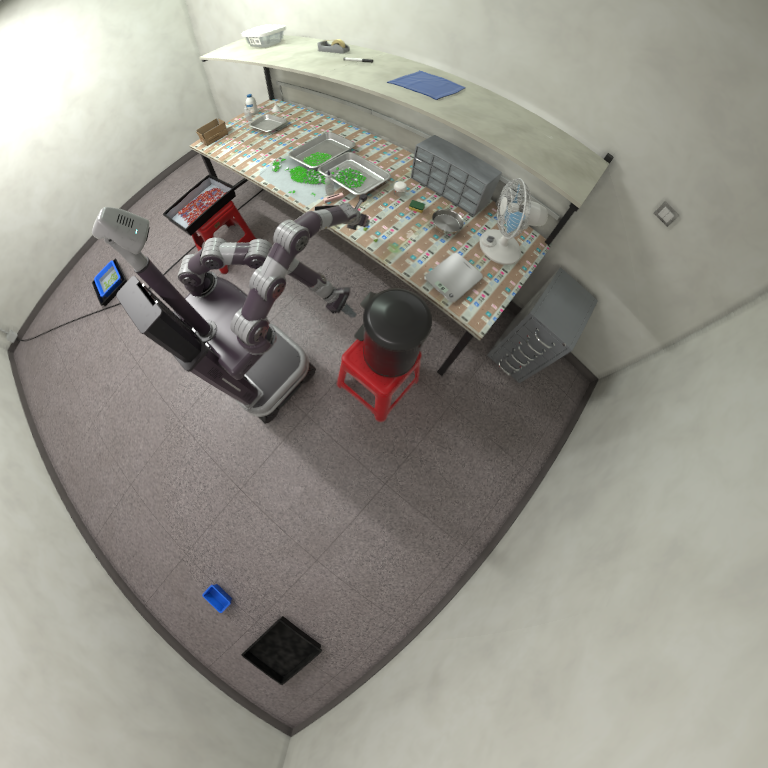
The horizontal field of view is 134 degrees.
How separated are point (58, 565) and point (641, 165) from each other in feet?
11.632

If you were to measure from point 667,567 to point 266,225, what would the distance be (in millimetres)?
2924

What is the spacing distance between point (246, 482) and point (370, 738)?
154.8 centimetres

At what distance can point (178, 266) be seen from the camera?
6.832 feet

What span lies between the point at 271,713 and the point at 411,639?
1.196 m

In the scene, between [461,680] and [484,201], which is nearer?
[461,680]

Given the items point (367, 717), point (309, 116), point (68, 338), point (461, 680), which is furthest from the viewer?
point (68, 338)

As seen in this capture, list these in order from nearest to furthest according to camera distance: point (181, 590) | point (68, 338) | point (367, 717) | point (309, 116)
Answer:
point (367, 717) < point (181, 590) < point (309, 116) < point (68, 338)

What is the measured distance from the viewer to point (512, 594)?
1162mm

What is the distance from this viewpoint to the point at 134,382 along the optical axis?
183.7cm

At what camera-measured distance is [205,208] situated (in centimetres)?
168.4

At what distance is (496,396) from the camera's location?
1.961 m

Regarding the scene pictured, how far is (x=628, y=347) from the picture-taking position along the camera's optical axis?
154.6cm

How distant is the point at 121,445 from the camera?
172.1 centimetres

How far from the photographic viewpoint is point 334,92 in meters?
1.440

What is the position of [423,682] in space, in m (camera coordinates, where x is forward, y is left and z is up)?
(1.055, -0.180, -1.362)

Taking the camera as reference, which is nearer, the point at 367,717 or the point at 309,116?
the point at 367,717

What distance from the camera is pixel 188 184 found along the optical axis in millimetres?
2325

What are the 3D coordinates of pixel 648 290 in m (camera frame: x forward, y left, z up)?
(1.190, -1.286, 0.454)

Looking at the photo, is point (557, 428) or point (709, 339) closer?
point (709, 339)

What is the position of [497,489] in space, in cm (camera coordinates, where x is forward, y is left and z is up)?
(181.4, -67.7, -63.0)

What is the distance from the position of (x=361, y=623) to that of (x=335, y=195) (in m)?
2.316

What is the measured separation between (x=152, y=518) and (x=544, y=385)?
2715 millimetres
